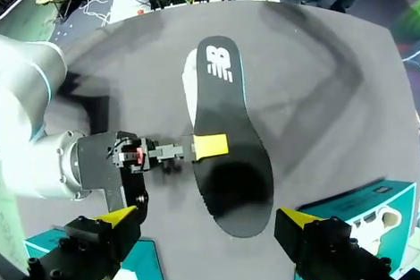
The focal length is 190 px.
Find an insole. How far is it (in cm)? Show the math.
Position in the image: (231, 108)
Edge pixels: (191, 147), (254, 129)
Apparent span = √((254 − 191)² + (147 − 129)²) = 66 px
Real span ≈ 7.4 cm
Depth = focal length × real span ÷ apparent span = 190 × 7.4 ÷ 66 = 21.3 cm
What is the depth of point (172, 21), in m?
0.441
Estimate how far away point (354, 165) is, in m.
0.428
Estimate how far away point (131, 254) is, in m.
0.321
